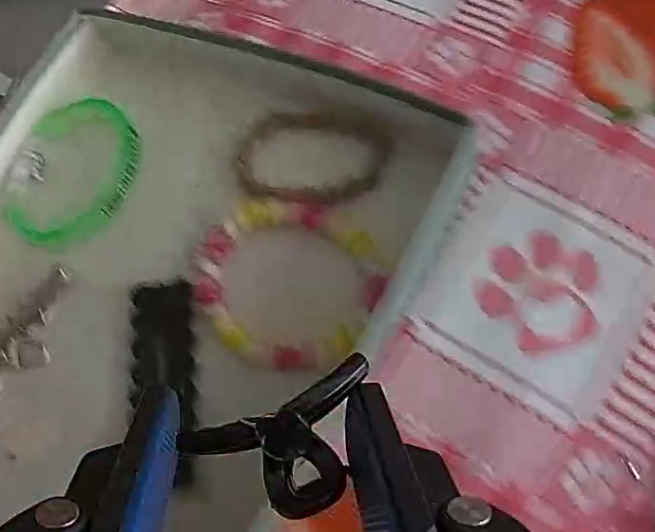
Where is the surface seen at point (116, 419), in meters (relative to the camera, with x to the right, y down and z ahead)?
(-0.083, 0.062, 0.219)

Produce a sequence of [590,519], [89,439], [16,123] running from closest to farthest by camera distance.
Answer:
[590,519], [89,439], [16,123]

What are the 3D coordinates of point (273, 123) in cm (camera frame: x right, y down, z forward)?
(-2.2, -6.0, 24.0)

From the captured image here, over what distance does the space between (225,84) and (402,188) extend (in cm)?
9.4

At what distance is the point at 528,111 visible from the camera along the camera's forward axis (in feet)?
0.729

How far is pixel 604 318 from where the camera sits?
19.2 centimetres

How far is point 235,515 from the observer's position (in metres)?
0.197

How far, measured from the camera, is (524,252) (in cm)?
20.6

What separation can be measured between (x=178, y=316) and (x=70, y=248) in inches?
2.81

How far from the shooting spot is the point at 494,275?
20.7 centimetres

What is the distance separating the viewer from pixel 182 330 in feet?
0.716

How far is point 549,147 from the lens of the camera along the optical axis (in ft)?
0.705

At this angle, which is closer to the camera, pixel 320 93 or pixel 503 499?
pixel 503 499

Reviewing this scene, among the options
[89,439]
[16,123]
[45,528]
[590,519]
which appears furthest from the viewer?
[16,123]

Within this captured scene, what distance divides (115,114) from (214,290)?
3.98 inches

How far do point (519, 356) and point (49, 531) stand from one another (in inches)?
6.47

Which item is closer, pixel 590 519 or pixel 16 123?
pixel 590 519

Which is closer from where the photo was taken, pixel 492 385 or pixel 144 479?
pixel 144 479

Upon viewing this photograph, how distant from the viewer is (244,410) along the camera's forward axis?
208 mm

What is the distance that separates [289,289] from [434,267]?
2.14 inches

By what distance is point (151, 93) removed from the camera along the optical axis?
265mm

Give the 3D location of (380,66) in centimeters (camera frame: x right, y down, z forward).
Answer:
(2.4, -8.6, 24.5)

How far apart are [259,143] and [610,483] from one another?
18.9 cm
